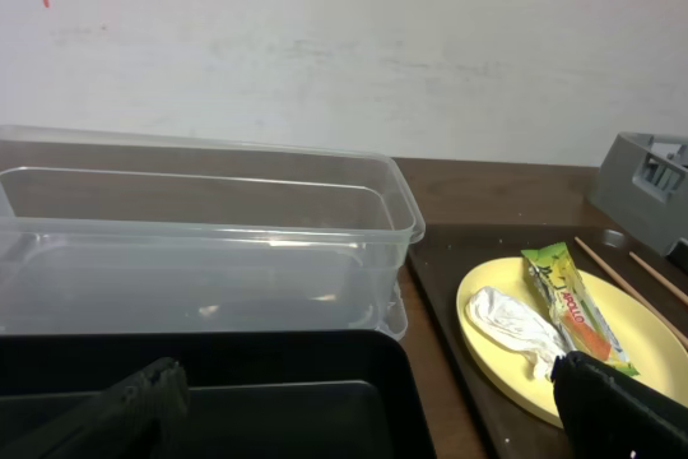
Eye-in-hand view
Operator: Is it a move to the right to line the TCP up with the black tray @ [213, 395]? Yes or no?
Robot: No
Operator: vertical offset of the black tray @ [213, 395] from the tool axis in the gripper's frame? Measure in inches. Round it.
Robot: Down 5 in
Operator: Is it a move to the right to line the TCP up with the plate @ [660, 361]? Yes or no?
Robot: Yes
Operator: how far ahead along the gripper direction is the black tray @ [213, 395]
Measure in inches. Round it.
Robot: Roughly 5 in
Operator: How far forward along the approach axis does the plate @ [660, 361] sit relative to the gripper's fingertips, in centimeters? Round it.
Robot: Roughly 18 cm
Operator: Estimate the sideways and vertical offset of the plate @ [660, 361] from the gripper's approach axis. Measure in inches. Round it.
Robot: Right 9 in, then down 7 in
